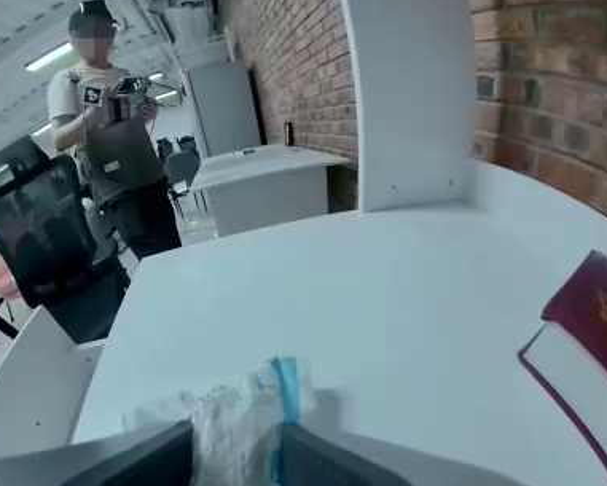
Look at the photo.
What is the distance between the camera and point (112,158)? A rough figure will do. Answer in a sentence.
From the lens, point (112,158) is about 792 millimetres away.
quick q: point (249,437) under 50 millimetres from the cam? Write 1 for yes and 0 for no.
0
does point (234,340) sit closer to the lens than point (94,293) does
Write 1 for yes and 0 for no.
1
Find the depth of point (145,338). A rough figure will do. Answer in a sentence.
The distance from the camera to point (145,338) comes out to 177 millimetres.
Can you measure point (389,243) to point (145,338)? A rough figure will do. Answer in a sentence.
The straight-line distance between point (389,243) and point (145,338) is 300 millimetres.
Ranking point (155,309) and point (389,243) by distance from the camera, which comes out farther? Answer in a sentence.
Comparing point (389,243) and point (155,309), the more distant object is point (389,243).
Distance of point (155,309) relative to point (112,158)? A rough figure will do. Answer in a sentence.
Point (112,158) and point (155,309) are 943 millimetres apart.
